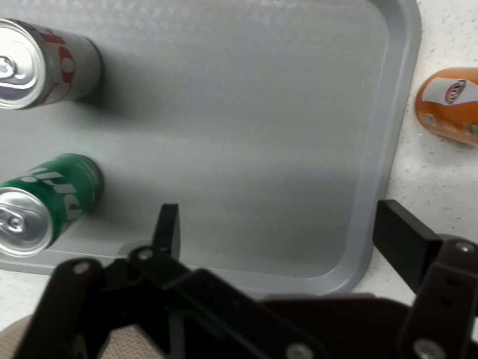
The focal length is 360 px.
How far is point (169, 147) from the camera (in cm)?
34.3
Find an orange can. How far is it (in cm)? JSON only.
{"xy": [460, 105], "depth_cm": 25.3}
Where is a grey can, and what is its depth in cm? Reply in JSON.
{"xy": [71, 65], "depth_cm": 26.0}
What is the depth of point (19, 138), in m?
0.351
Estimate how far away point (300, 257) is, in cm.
36.6
